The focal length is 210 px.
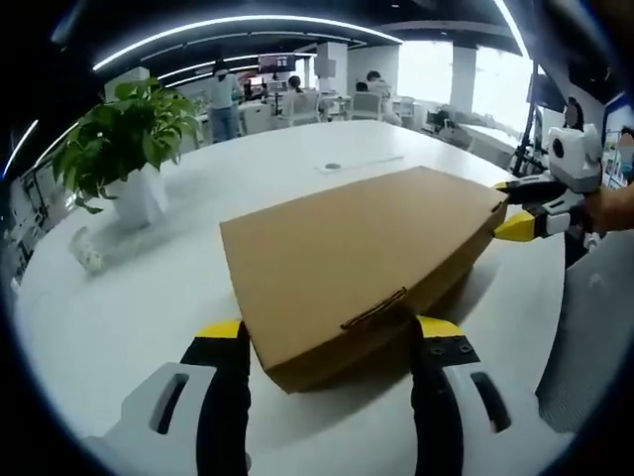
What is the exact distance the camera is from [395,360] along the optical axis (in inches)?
6.62

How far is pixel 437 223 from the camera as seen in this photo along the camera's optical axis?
14.8cm

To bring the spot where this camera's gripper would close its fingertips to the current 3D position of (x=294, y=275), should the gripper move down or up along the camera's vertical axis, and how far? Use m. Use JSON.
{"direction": "up", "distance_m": 0.025}

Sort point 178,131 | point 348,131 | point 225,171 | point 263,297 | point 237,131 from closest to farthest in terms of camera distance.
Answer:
point 263,297 < point 178,131 < point 225,171 < point 348,131 < point 237,131

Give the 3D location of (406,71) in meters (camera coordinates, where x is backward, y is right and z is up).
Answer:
(-4.015, 2.108, 4.107)

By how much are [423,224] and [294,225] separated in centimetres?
9.9

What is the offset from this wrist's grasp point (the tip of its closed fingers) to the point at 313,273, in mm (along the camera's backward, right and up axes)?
(7, -4, 26)

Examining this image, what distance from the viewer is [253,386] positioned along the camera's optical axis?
0.147 m

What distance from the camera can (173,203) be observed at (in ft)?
1.324

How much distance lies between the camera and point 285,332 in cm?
8.8

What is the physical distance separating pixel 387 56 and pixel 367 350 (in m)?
6.579

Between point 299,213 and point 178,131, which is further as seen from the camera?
point 178,131

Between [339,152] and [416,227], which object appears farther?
[339,152]

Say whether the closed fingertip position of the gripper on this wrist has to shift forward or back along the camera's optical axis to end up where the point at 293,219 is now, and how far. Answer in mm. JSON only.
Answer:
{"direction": "forward", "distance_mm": 42}

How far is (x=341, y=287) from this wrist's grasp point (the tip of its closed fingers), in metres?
0.029

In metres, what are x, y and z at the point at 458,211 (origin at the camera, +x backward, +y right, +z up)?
(-0.159, 0.117, 0.016)

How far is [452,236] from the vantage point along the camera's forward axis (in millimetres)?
132

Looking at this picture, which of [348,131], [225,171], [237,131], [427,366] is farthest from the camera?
[237,131]

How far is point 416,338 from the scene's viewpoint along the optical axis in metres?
0.090

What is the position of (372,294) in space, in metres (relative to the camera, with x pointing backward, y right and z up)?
(-0.102, 0.024, -0.033)

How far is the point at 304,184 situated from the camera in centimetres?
44.4

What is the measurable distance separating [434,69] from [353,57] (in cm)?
283.8

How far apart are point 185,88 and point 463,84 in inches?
281.04

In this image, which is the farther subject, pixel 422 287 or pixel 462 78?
pixel 462 78

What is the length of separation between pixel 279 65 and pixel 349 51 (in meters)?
4.280

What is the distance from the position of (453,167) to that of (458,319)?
0.554 meters

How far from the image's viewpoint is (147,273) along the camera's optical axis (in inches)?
9.51
